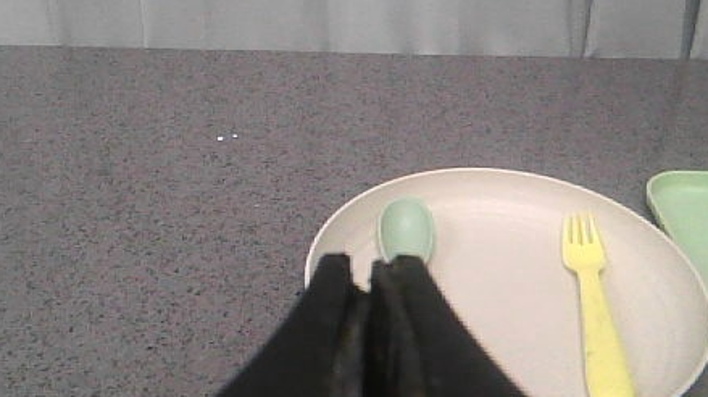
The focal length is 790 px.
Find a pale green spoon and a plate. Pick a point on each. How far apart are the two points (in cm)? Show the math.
Pale green spoon: at (408, 229), depth ≈ 49.8 cm
Plate: at (510, 313), depth ≈ 46.2 cm
Difference across the image ≈ 7.3 cm
Depth difference = 49.8 − 46.2 = 3.6 cm
Total distance = √(difference across the image² + depth difference²) = √(7.3² + 3.6²) = 8.1 cm
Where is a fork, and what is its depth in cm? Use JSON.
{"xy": [594, 320], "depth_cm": 44.1}
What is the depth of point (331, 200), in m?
0.565
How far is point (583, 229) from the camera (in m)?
0.514
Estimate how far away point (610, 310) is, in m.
0.463
